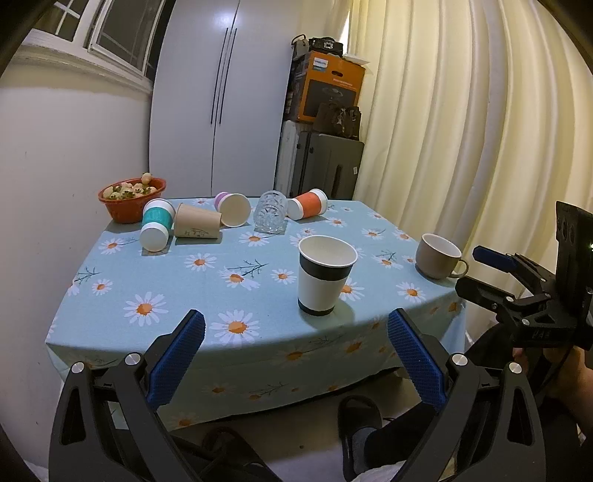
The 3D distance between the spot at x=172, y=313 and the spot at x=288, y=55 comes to 73.2 in.
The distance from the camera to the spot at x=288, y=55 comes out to 50.4 in.
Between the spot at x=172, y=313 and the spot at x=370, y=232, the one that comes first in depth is the spot at x=172, y=313.
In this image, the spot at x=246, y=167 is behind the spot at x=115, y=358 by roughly 58.6 in.
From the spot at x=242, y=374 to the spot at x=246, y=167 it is 64.9 in.
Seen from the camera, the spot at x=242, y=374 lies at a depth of 10.6 in.
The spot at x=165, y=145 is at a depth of 52.9 in.
